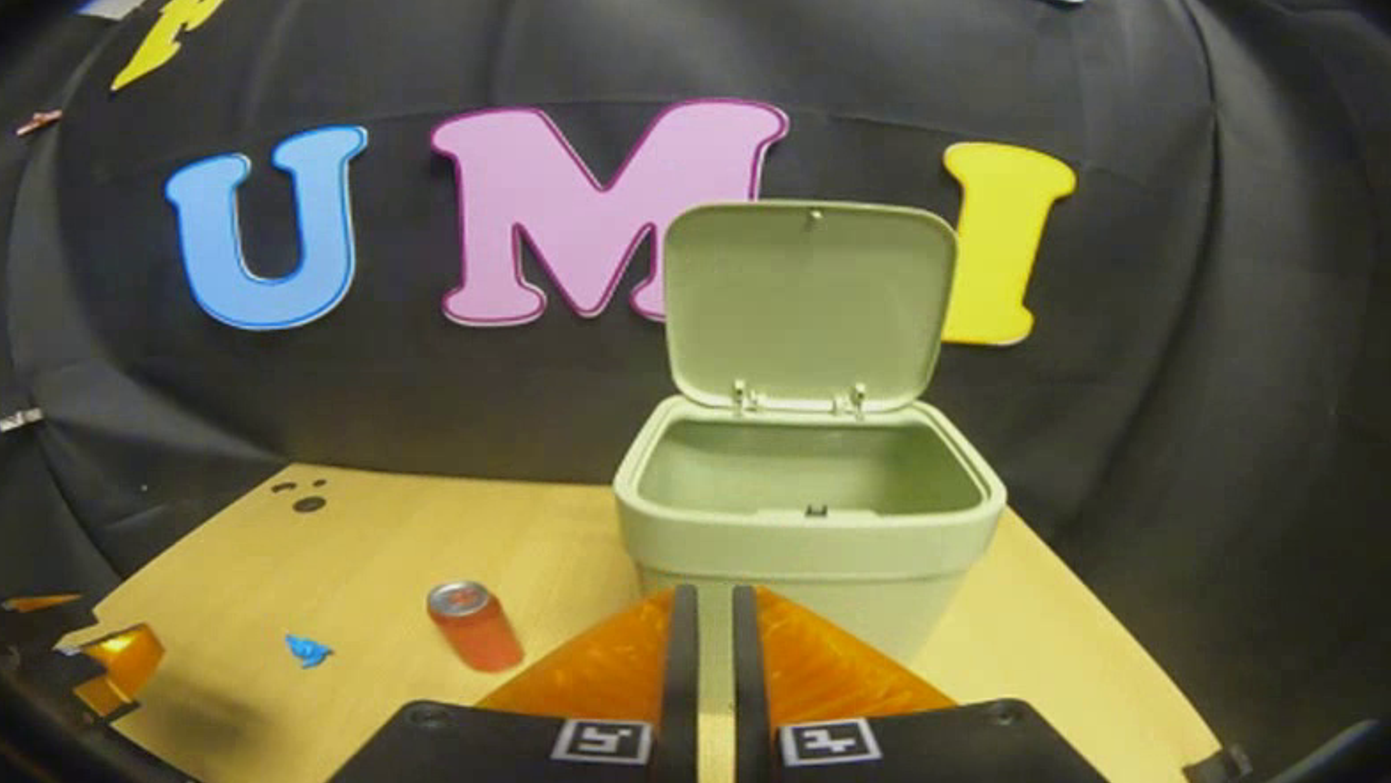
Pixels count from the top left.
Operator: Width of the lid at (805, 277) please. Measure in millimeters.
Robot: The lid at (805, 277): about 223 millimeters.
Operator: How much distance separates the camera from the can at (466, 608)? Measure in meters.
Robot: 0.402 meters, roughly.
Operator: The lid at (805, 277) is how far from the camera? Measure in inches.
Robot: Around 16.3 inches.
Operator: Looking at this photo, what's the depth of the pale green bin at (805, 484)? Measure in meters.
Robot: Looks like 0.498 meters.
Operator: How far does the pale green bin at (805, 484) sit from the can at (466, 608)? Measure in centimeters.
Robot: Looks like 32.5 centimeters.
